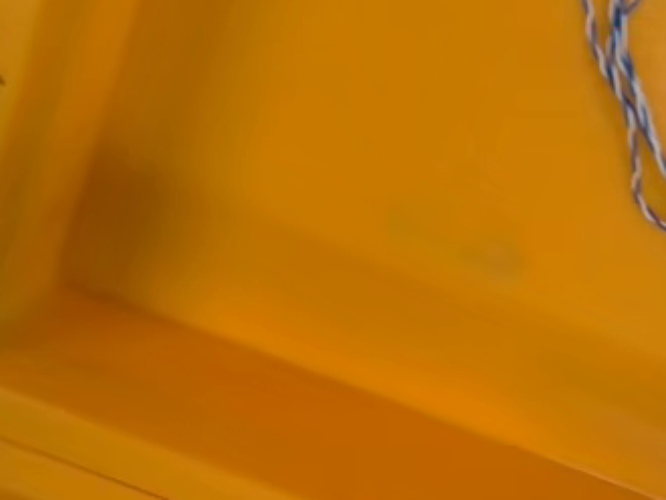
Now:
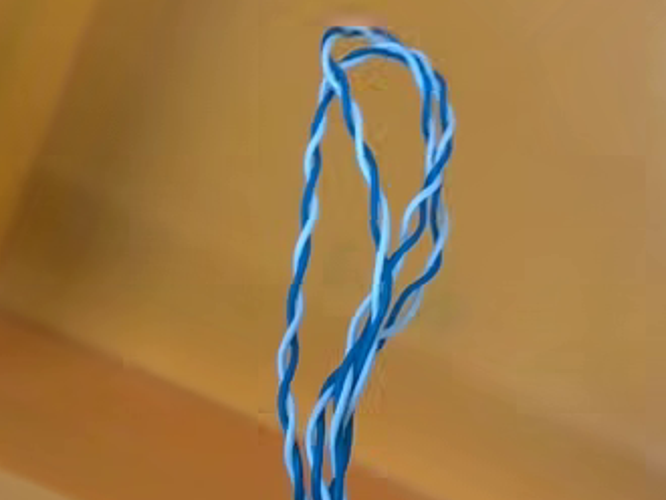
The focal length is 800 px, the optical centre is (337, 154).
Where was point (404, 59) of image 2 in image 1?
moved
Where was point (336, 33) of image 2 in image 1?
moved
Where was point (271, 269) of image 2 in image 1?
[329, 221]
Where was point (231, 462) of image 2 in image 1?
[305, 412]
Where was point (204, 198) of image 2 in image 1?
[260, 157]
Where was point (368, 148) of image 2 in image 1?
moved
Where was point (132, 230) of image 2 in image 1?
[192, 195]
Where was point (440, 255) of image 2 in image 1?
moved
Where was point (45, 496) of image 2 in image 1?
[135, 442]
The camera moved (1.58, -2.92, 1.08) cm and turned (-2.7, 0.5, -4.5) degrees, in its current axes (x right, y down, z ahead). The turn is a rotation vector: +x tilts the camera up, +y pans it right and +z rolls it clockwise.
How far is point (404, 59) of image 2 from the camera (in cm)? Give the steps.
Match in image 1: it moved, so can't triangulate
Depth ~ 25.1 cm
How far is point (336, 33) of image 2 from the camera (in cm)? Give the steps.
Match in image 1: it moved, so can't triangulate
Depth ~ 24.9 cm
